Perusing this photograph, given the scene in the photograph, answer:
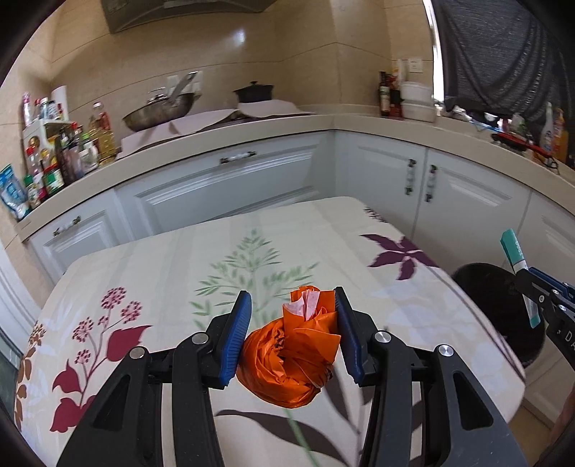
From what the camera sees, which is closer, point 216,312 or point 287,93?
point 216,312

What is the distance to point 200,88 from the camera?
845 millimetres

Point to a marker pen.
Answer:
[518, 262]

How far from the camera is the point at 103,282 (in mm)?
303

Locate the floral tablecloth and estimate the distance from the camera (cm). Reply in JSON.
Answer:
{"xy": [162, 280], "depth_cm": 30.4}

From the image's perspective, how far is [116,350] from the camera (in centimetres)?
19.2

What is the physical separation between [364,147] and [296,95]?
610 millimetres

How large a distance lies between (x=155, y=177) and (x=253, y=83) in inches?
25.04

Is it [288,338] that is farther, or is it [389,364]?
[288,338]

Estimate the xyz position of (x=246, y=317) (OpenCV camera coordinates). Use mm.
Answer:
(-22, 38, 104)

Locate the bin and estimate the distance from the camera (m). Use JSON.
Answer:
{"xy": [478, 284], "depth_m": 0.363}

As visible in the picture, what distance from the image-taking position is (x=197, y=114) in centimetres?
62.1

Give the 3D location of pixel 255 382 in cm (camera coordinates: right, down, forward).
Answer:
(-1.4, 5.5, 7.3)

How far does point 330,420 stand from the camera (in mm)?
139

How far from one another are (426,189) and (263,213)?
1.586 ft

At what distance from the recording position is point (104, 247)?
49.8 centimetres

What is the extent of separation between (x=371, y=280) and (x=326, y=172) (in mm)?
691

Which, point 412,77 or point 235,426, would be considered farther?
point 412,77

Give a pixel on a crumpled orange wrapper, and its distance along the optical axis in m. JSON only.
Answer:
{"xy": [291, 356], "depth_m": 0.081}

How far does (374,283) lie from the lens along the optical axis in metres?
0.27

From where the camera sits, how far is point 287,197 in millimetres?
827
